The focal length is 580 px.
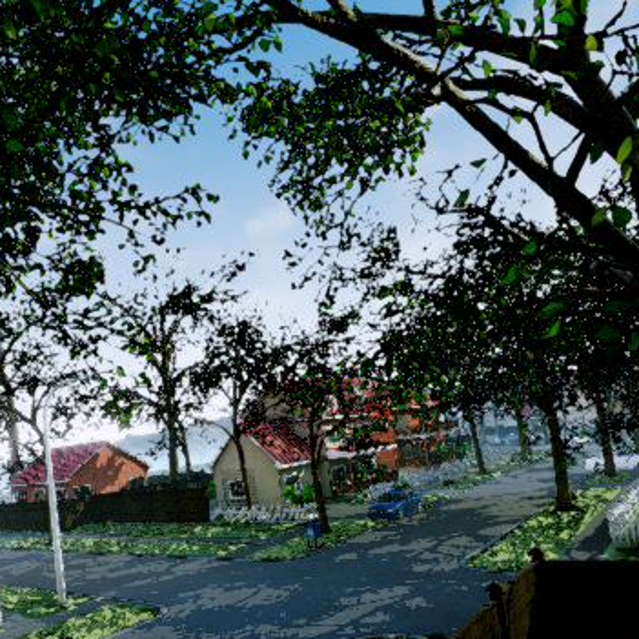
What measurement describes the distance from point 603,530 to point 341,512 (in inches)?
633

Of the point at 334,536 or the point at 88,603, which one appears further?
the point at 334,536

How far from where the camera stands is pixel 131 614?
17686 mm

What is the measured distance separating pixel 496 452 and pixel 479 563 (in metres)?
46.8

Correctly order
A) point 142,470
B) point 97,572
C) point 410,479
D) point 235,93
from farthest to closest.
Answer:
point 142,470 → point 410,479 → point 97,572 → point 235,93

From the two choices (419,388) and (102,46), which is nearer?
(102,46)

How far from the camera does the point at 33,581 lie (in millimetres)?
24428

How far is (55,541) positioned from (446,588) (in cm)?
1405

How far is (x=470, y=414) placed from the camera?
173 ft

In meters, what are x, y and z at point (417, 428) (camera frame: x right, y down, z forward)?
(9.92, 11.97, 63.32)

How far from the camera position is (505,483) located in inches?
1779

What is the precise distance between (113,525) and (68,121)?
3833 centimetres

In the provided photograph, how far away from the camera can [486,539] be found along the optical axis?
2553 centimetres

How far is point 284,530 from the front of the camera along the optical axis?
32.0m

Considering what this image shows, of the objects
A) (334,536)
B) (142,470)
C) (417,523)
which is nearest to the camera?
(334,536)

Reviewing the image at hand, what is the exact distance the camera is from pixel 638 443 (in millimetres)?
56288

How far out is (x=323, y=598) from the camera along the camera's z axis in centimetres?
1837

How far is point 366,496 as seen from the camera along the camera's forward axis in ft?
138

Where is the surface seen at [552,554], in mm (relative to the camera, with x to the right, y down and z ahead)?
(8174, 8587, 21779)

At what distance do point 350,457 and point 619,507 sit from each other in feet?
65.5

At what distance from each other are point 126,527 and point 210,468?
7.51m

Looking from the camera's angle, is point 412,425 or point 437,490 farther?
point 412,425

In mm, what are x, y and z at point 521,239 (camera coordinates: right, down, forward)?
(3316, -1252, 10999)
